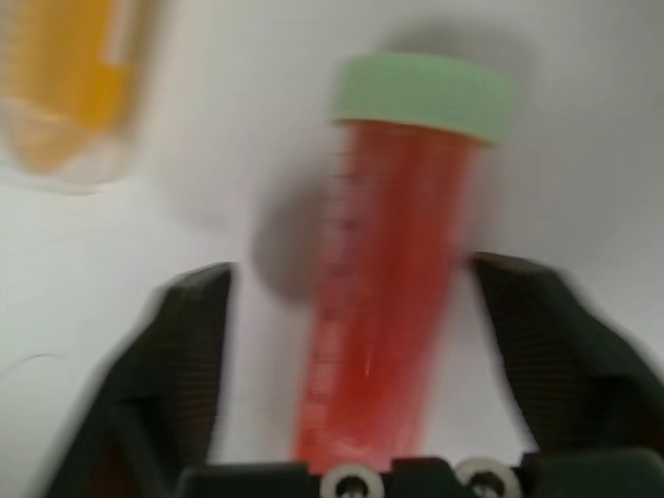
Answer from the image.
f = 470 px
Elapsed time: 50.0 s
1. Give me the depth of the red tube @ (389, 294). Measure in metres.
0.093
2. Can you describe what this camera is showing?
A red tube with a pale green cap lies on a whitish surface between two dark gripper fingers. Part of a clear container with something orange-yellow in it is visible in the upper left corner.
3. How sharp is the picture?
The picture is blurry, with most edges looking soft.
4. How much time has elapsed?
The elapsed time is 50.0 s.
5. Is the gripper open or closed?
It is open.
